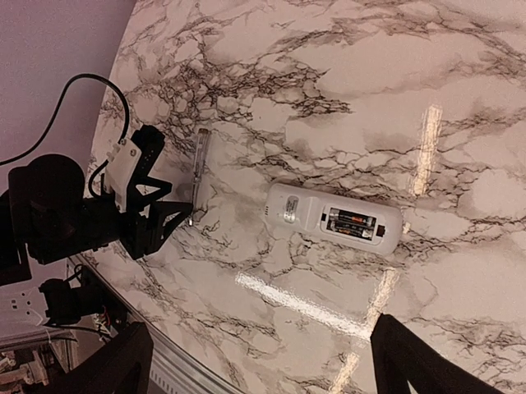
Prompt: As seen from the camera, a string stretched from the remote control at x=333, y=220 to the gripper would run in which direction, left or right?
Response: Left.

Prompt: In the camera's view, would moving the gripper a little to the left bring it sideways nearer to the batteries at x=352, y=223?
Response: No.

